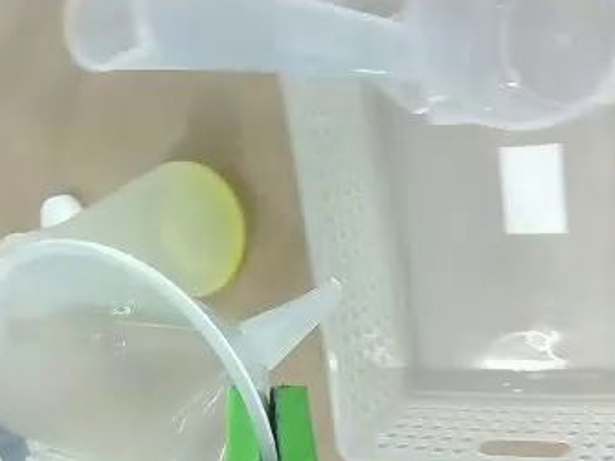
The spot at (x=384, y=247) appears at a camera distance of 415mm.
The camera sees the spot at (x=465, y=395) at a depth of 411mm.
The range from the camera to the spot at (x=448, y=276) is 405mm.
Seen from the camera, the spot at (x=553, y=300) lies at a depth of 372mm.
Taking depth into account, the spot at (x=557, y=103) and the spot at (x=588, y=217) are 66mm apart.
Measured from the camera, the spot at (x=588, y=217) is 355mm away.
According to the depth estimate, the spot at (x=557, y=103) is 350mm from the camera.
